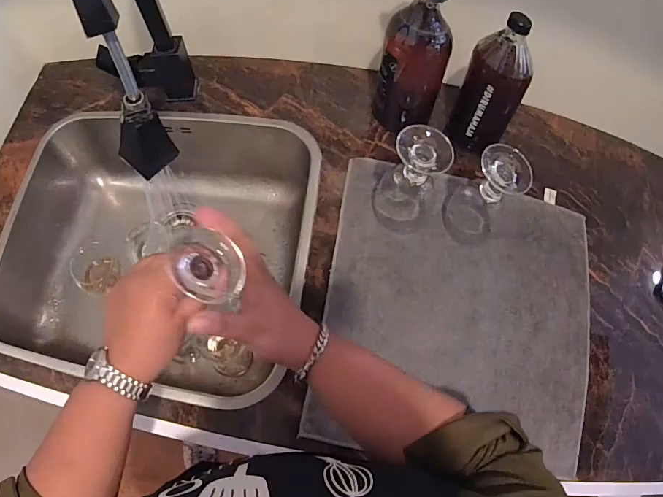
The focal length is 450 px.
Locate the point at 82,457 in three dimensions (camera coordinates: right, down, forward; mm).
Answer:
(-187, 163, 280)

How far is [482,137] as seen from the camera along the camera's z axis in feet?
2.102

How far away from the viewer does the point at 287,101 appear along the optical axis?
2.256 ft

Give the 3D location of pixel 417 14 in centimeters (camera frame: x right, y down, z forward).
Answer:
(12.1, -28.6, 49.5)

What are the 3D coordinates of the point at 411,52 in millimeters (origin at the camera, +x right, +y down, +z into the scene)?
(116, -251, 539)

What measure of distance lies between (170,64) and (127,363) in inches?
20.54

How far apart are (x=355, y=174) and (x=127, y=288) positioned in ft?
1.244

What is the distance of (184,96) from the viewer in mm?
669

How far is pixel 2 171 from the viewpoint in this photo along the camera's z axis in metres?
0.606

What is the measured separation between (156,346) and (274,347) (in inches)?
3.83

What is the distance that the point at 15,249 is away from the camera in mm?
584

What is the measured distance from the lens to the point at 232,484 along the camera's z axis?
0.884 feet

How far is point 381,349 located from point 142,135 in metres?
0.368

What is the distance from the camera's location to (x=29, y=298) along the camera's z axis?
61.5 cm

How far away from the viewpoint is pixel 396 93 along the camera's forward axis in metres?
0.613

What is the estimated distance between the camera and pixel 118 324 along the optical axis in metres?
0.330

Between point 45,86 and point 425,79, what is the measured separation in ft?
2.195

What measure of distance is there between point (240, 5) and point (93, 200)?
0.454 meters
